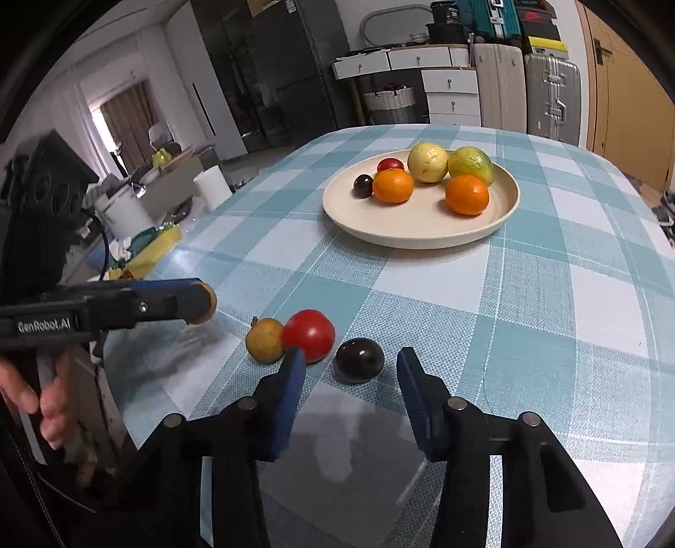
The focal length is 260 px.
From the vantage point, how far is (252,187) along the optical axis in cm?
49.3

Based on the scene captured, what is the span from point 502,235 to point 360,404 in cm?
20.3

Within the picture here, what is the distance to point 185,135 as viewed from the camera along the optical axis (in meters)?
2.745

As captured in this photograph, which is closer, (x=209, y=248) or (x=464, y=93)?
(x=209, y=248)

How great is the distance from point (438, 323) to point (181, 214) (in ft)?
3.160

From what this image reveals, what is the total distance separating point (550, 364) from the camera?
13.1cm

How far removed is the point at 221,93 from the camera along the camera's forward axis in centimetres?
238.0

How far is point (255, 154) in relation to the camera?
319.1cm

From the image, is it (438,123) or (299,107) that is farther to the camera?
(299,107)

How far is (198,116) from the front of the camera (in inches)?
107.02

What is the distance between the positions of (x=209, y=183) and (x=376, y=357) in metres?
0.671

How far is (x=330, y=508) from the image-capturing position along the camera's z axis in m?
0.110

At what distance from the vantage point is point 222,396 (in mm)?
181

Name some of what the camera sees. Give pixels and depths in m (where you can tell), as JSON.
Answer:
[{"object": "red tomato", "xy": [308, 335], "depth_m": 0.163}, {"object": "plate", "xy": [422, 230]}, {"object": "dark plum", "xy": [360, 359], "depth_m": 0.150}]

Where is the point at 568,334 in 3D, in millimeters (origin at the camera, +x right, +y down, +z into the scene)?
(161, 31, 137)

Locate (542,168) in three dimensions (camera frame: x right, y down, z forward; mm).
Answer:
(309, -198, 293)

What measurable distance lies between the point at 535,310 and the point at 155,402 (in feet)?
1.155

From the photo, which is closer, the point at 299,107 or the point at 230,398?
the point at 230,398
